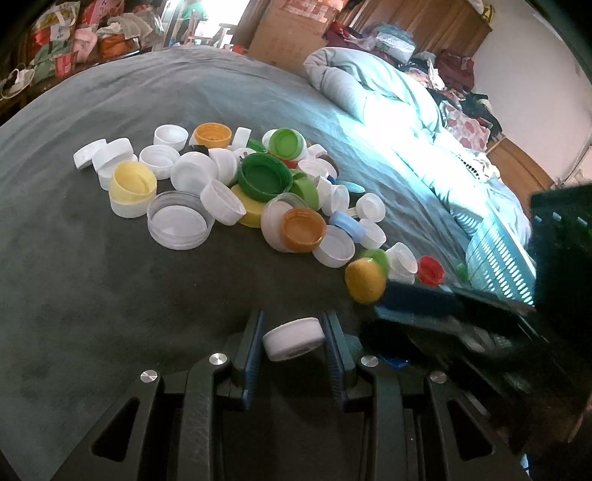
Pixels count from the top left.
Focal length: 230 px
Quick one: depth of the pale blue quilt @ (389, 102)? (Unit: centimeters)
77.7 cm.
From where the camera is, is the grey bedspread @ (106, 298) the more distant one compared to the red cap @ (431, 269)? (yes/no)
No
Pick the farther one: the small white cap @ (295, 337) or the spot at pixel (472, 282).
The spot at pixel (472, 282) is the farther one.
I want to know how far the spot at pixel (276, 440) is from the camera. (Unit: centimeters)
Approximately 7.5 cm.
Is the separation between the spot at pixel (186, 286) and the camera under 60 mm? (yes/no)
No
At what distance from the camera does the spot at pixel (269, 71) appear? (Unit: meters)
Close to 0.663 m.
